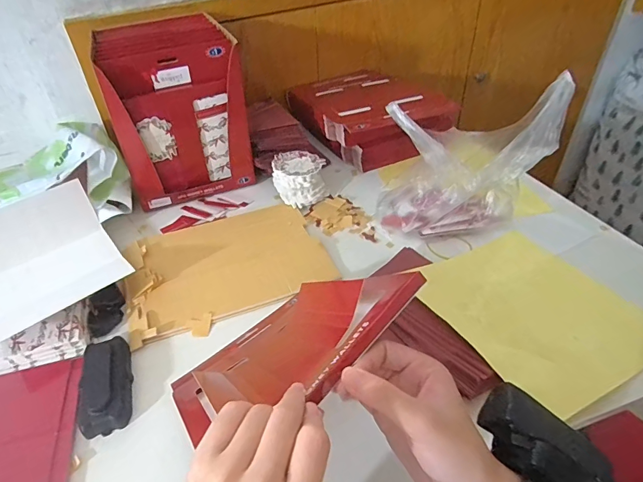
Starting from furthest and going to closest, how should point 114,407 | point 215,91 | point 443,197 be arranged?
point 215,91, point 443,197, point 114,407

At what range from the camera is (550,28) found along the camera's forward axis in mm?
1098

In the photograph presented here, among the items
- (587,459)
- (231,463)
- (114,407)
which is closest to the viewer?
(231,463)

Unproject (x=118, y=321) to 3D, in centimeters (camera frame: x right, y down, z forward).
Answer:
(-26.0, 10.3, 49.4)

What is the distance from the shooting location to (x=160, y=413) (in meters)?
0.41

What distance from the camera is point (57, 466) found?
368 mm

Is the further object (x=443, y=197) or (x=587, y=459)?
(x=443, y=197)

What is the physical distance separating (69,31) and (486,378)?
81.5 cm

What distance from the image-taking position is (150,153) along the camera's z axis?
61.1cm

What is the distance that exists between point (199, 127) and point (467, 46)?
2.364 ft

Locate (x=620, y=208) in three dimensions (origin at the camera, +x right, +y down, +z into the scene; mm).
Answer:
(887, -99, 1310)

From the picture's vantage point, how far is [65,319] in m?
0.47

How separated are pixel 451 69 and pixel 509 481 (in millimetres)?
990

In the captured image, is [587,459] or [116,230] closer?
[587,459]

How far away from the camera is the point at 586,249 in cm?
58.4

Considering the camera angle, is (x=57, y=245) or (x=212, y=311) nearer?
(x=212, y=311)

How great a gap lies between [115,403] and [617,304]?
1.852ft

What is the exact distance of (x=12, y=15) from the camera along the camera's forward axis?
2.087 feet

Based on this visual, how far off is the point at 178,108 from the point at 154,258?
23.1 cm

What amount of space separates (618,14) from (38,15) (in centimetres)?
138.8

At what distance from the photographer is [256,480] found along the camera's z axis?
0.20 meters

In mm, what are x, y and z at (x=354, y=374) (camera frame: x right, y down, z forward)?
(19, 83, 254)

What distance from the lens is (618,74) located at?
48.60 inches
